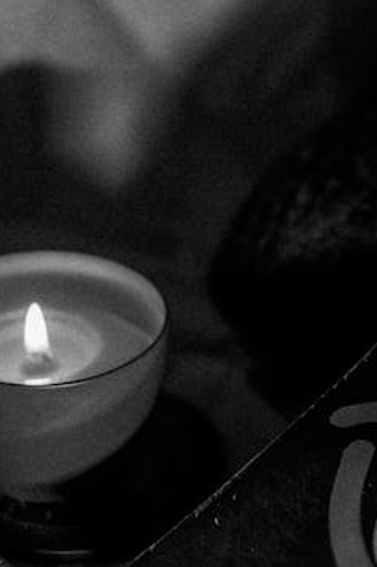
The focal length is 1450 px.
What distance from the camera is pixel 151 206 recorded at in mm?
775

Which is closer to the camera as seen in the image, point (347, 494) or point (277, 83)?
point (347, 494)

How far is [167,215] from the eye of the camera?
0.77m

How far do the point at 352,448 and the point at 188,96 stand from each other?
9.7 inches

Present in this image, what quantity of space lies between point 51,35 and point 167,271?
14cm

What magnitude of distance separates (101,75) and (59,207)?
7 cm

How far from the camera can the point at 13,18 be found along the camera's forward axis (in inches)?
28.4

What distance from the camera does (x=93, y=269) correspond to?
657 millimetres

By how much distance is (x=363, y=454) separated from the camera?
0.59m

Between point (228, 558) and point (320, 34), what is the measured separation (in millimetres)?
313

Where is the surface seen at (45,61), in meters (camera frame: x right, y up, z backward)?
(-0.07, 0.11, -0.74)

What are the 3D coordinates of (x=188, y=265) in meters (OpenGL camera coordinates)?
(0.00, 0.01, -0.76)

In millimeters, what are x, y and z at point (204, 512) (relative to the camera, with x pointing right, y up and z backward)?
(6, -91, -587)

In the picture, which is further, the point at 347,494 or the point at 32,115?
the point at 32,115

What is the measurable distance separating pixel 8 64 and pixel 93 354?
0.58 ft

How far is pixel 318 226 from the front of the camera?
70cm

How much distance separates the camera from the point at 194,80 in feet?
2.50

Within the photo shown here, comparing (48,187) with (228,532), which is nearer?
(228,532)

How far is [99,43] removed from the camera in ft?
2.43

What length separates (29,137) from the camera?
0.76 metres

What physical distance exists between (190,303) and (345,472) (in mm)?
174
